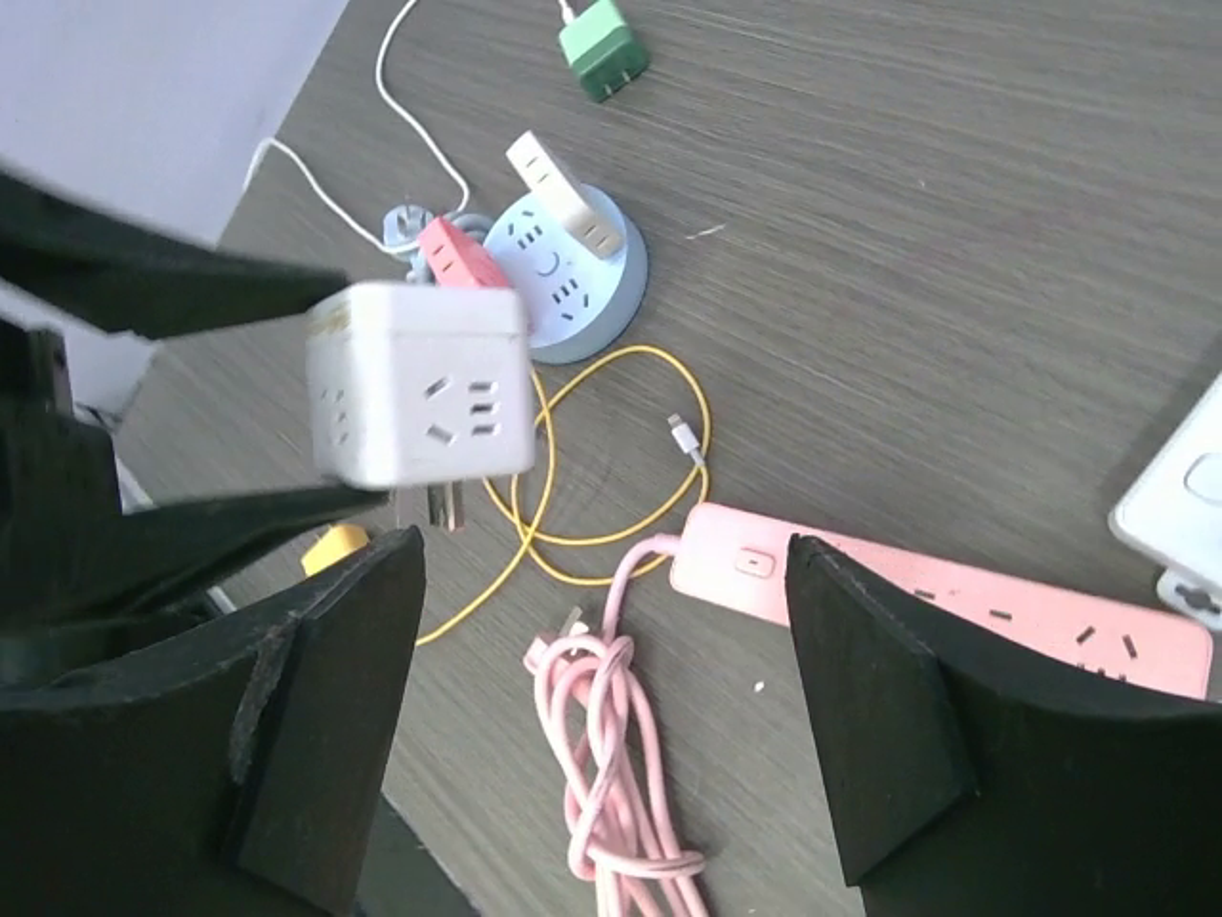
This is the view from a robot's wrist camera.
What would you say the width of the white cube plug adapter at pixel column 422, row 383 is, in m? My estimate is 0.067 m.
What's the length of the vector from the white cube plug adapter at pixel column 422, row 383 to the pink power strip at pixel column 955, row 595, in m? It's about 0.217 m.
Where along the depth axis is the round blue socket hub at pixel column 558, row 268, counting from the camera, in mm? About 416 mm.
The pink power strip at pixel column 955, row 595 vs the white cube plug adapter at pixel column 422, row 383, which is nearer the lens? Looks like the white cube plug adapter.
